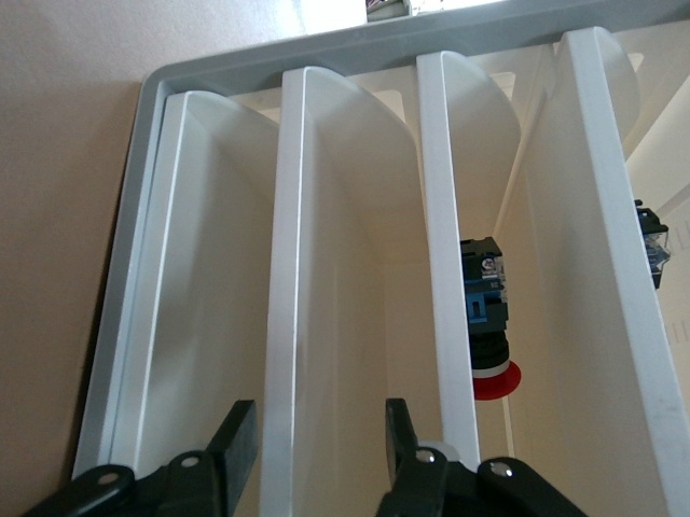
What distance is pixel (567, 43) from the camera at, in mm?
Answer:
186 mm
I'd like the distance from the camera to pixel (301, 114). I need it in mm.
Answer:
199 mm
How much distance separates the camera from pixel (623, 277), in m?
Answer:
0.151 m
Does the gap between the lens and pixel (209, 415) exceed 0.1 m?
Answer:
yes
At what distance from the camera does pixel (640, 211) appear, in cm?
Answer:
19.5 cm
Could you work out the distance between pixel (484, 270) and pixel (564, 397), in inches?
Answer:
3.4 in
